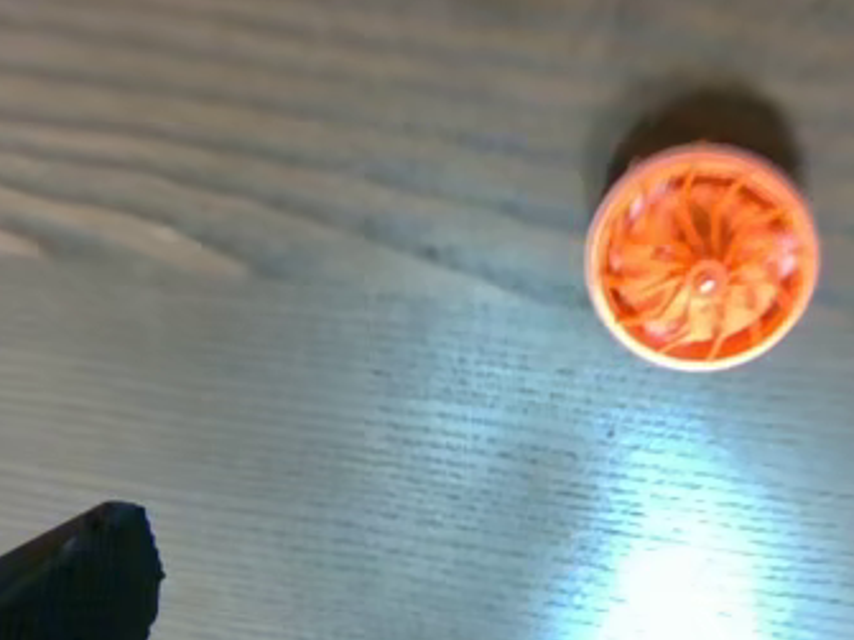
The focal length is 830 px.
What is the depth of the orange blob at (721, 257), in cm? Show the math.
Physical size ≈ 5.1 cm
Edge pixels: (587, 257), (817, 257)
Apparent size = 817 - 587 = 230 px
Depth = focal length · physical size / apparent size = 830 · 5.1 / 230 = 18.4 cm
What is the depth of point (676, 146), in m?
0.203
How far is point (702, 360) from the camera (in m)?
0.192
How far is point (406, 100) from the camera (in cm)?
20.7
